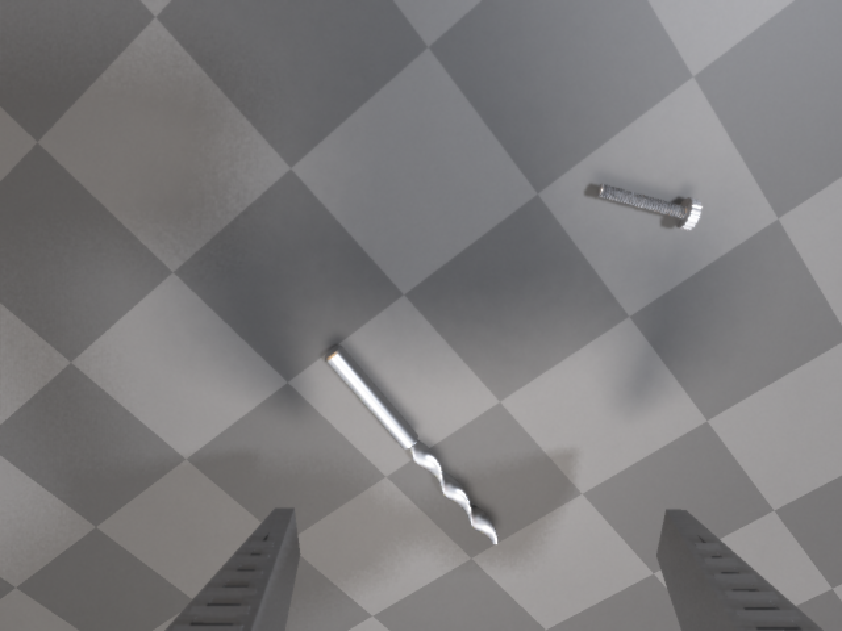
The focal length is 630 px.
Question: What is the distance that the fingertips are from the spot at (150, 611) in inches?
Answer: 4.9

Question: fingertips to the drill bit located at (405, 435), full move in tool frame pls
Use inches.
Answer: left by 0.7, up by 0.2, forward by 1.1

Question: What translation, sideways and vertical only, points the jaws at the bolt located at (680, 212) in inches?
Answer: right by 1.7, up by 2.6

Question: how much left or right till im lined up with the spot at (191, 581)
Use inches.
Answer: left by 3.3

Question: Calculate the tool-frame translation, excluding approach, that aligns the gripper with the spot at (178, 543). Use inches.
Answer: left by 3.4, down by 1.5

Question: Please tell me how far I should go up or down in the gripper's frame to center on the spot at (191, 581). Use inches.
Answer: down by 2.1

Question: I need the approach-axis distance from the fingertips to the bolt located at (680, 212). Use inches.
Answer: 1.2

Question: What is the projected distance from the fingertips to the spot at (191, 581) along the approach direction in inches?
Answer: 1.2

